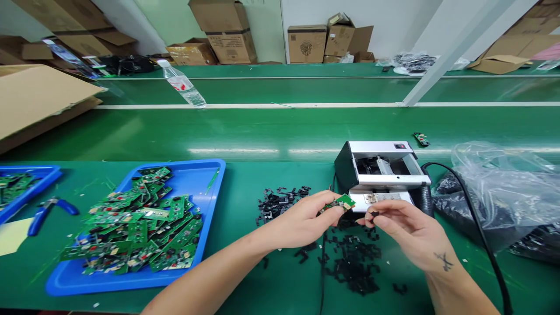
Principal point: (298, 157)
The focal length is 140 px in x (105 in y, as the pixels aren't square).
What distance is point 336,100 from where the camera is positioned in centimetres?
123.8

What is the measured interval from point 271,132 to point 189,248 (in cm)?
48.1

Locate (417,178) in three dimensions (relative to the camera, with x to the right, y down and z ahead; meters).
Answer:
(0.208, 0.049, 0.240)

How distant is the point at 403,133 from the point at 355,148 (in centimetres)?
39.6

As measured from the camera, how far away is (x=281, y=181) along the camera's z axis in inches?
15.55

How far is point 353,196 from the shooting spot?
28.8 centimetres

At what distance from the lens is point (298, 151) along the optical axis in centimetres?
47.2

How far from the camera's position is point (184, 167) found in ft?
1.38

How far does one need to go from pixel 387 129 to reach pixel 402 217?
1.550 ft

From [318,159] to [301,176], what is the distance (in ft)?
0.32

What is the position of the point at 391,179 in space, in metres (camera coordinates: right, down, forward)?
(0.163, 0.051, 0.242)

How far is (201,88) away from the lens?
1.32 m

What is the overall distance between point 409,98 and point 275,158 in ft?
2.30

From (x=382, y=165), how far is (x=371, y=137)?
0.29 meters

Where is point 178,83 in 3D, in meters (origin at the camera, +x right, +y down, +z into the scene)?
(-0.478, -0.391, 0.545)

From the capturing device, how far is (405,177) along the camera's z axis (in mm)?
242

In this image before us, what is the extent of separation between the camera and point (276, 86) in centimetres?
120.0

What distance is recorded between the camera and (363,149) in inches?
11.04
